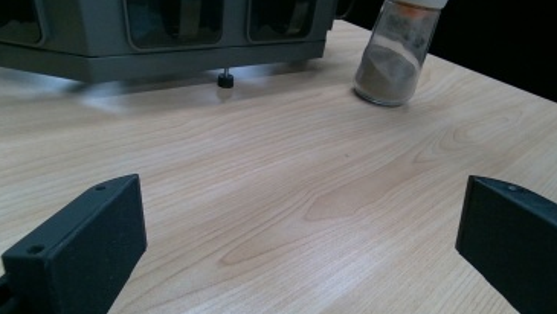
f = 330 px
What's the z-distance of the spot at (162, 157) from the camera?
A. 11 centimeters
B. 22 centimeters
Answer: B. 22 centimeters
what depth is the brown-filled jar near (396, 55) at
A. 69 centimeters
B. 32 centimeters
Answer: B. 32 centimeters
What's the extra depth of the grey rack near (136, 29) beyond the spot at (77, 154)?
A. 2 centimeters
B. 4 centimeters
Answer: B. 4 centimeters
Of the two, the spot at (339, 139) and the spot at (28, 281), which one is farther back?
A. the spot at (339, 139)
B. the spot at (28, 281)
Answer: A. the spot at (339, 139)
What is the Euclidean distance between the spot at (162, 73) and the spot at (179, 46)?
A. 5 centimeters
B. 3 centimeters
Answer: B. 3 centimeters
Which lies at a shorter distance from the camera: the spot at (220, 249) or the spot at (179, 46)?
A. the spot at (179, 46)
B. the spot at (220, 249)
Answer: B. the spot at (220, 249)
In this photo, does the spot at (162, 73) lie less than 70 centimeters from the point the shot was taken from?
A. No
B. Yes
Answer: B. Yes
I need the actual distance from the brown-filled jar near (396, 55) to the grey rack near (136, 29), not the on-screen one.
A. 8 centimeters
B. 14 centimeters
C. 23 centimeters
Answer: C. 23 centimeters
